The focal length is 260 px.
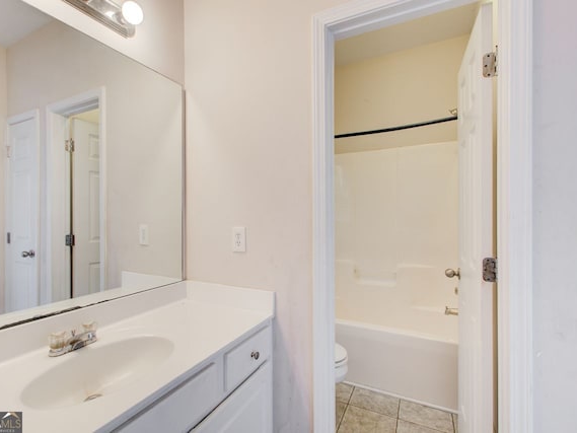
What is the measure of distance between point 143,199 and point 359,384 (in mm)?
1879

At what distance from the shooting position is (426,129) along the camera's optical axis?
221 cm

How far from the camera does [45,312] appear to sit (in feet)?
2.82

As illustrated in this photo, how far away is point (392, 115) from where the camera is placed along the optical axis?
235 centimetres

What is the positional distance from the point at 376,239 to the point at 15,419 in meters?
2.37

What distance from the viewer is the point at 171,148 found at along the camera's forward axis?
1.33 m

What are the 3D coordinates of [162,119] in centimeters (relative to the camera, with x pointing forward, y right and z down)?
(130, -63, -49)

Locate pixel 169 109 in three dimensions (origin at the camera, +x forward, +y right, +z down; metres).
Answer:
(1.32, -0.60, -0.54)

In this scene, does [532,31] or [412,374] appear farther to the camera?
[412,374]

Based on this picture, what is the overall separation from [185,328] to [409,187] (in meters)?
2.07

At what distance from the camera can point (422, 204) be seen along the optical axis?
2282mm

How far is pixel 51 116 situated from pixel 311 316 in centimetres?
122

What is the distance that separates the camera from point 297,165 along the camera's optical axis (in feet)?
3.63

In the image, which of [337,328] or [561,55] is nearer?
[561,55]

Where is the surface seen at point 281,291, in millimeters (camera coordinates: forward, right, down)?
(1146, -32, 327)

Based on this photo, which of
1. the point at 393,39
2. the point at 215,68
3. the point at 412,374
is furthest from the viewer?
the point at 393,39

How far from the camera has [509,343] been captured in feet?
2.74

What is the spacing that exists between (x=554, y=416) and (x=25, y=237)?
1.76 metres

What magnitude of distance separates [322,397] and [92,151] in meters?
1.36

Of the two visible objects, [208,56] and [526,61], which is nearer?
[526,61]

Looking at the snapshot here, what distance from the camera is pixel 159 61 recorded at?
124 centimetres

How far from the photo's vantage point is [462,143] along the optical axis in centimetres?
134

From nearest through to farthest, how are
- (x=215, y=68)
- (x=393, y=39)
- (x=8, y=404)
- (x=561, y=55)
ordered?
(x=8, y=404)
(x=561, y=55)
(x=215, y=68)
(x=393, y=39)
